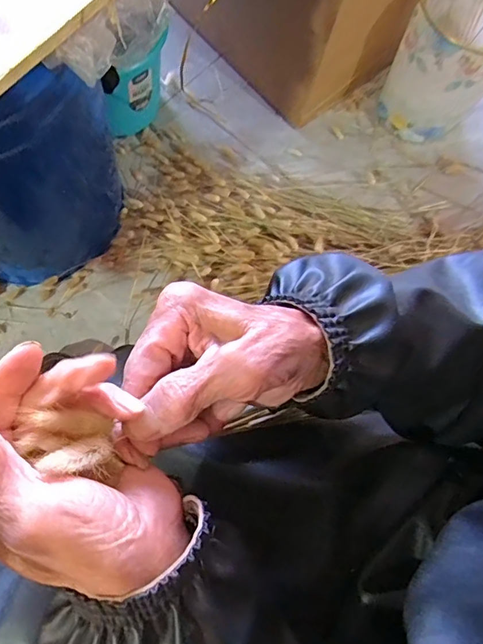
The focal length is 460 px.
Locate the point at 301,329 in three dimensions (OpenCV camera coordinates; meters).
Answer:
(0.029, 0.004, 0.244)

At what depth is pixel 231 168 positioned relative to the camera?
3.221 feet

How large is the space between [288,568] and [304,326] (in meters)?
0.22

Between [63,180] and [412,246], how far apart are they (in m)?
0.63

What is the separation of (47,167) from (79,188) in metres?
0.09

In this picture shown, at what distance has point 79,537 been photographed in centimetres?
17.3

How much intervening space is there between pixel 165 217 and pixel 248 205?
0.529 ft

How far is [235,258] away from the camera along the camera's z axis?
867 mm

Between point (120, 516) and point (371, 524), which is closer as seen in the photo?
point (120, 516)

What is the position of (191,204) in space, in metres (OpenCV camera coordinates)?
(-0.104, -0.226, 0.895)

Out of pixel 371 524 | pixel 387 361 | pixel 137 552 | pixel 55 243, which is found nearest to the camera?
pixel 137 552

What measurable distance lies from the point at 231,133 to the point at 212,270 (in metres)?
0.33

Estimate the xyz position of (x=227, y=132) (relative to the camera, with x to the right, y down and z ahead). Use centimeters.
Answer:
(-3.9, -40.2, 100.2)

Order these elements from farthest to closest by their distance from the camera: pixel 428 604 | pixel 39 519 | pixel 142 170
pixel 142 170 → pixel 428 604 → pixel 39 519

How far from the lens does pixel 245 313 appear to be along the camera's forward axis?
0.24 metres

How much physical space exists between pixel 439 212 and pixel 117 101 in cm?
68.4

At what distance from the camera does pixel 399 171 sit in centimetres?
101.3

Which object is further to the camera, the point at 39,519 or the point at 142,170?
the point at 142,170

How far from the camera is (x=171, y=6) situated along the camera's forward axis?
3.377 feet

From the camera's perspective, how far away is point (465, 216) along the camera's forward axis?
101.5 centimetres

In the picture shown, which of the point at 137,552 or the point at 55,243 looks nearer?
the point at 137,552

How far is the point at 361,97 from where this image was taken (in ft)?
3.48

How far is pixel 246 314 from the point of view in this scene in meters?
0.24
